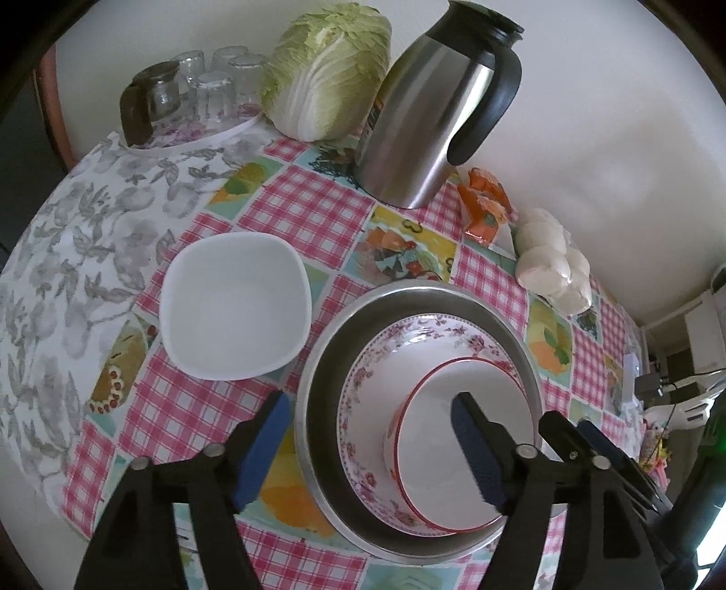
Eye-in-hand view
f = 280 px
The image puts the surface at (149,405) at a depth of 17.4 cm.
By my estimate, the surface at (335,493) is 14.8 cm from the camera.
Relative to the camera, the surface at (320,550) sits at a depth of 17.1 cm.
